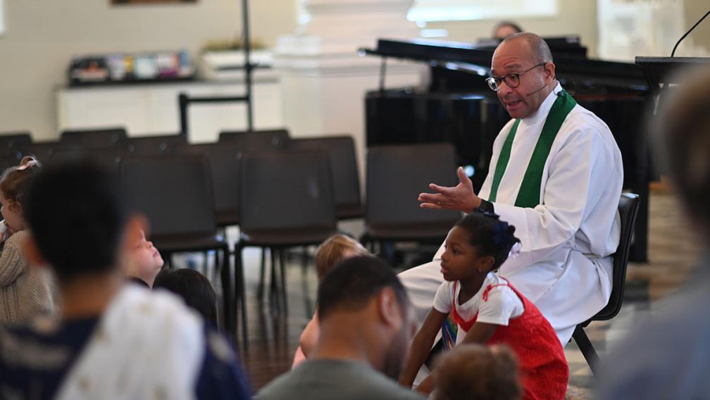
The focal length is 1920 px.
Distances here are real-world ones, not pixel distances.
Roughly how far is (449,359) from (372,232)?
258 inches

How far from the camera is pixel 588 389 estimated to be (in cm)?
739

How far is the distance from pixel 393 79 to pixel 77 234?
12.1 m

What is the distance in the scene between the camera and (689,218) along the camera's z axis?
230 cm

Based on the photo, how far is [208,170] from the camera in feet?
32.2

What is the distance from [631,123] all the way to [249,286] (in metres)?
2.68

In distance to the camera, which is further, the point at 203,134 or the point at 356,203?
the point at 203,134

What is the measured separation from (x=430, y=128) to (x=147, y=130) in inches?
370

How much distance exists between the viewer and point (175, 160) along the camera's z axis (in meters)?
9.85

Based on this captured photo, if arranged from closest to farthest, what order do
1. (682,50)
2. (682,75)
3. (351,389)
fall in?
(351,389), (682,75), (682,50)

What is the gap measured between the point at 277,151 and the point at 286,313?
89 cm

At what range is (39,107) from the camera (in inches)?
837

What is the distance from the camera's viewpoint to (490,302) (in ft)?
17.1

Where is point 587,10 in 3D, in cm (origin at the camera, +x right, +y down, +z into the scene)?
(279, -227, 2298)

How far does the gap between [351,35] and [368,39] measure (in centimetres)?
13

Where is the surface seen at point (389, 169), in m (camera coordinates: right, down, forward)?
(0.19, -0.16, 10.25)

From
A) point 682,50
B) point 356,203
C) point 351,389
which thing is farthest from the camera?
point 682,50

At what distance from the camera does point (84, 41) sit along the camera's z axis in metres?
21.5

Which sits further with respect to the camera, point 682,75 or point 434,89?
point 434,89

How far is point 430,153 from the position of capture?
10.3 metres

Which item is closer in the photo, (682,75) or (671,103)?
(671,103)

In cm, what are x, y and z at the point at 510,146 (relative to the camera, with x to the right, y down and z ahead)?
(55, -19, 681)

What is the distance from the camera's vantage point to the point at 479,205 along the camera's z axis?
591 cm
